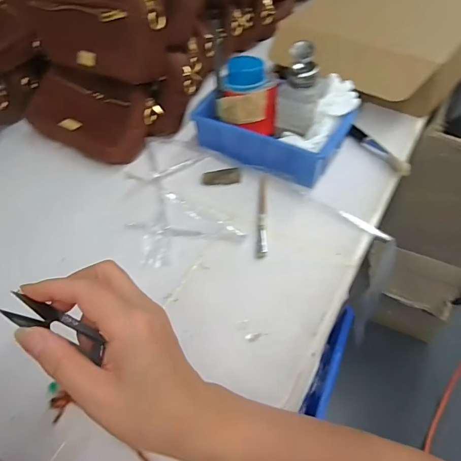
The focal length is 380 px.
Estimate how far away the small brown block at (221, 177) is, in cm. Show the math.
Edge pixels: (201, 181), (241, 174)
Real size across the line of sight ≈ 5.6 cm
Apparent size = √((241 − 201)² + (181 − 174)²) = 41 px
Distance from the camera = focal length × real size / apparent size = 380 × 5.6 / 41 = 51.9 cm
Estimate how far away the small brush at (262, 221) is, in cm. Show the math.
Edge pixels: (262, 175), (262, 258)
Real size across the line of sight ≈ 10.4 cm
Apparent size = 258 − 175 = 83 px
Distance from the camera = focal length × real size / apparent size = 380 × 10.4 / 83 = 47.6 cm
